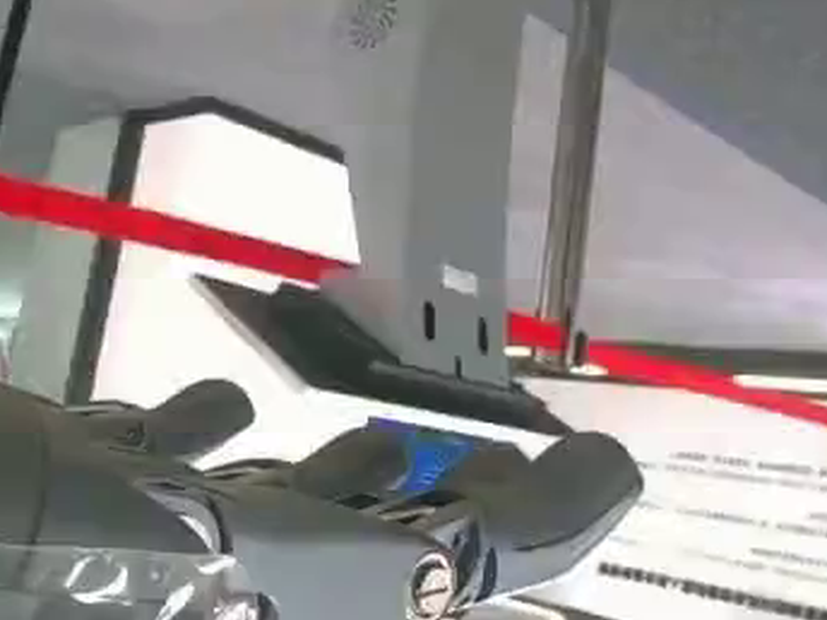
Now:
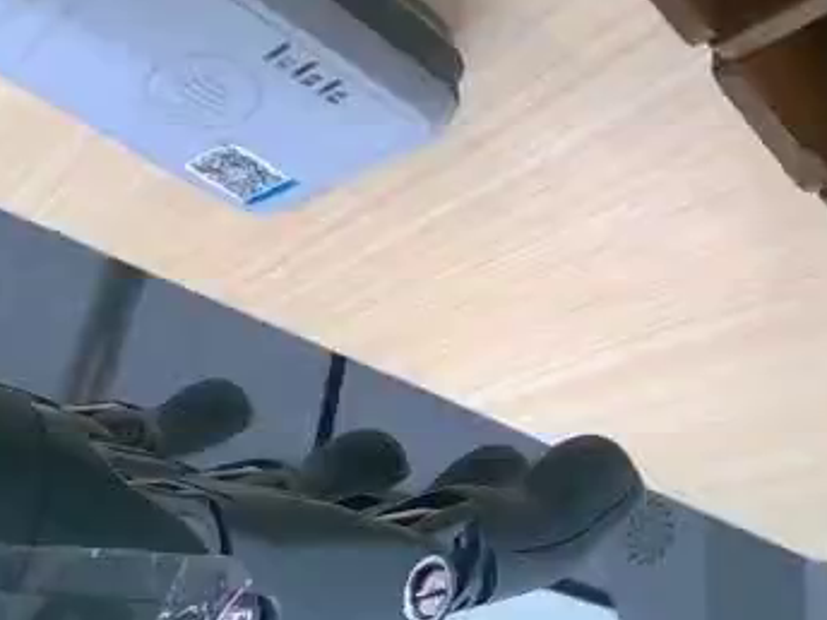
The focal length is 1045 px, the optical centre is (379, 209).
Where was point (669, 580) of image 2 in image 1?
[385, 63]
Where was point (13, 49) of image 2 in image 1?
out of view
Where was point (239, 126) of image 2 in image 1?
out of view
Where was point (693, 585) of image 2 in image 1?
[405, 64]
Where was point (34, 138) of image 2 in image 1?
out of view
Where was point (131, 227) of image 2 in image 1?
out of view
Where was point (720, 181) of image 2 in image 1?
out of view
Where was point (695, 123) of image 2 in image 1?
out of view
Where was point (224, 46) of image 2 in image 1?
out of view
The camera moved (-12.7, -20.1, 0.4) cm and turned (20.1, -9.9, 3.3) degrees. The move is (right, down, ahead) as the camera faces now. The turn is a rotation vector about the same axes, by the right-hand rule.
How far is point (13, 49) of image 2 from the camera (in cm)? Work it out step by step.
In image 1: out of view, so can't triangulate
Depth by eye ≈ 25.3 cm
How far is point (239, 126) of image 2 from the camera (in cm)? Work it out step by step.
In image 1: out of view, so can't triangulate
Depth by eye ≈ 26.8 cm
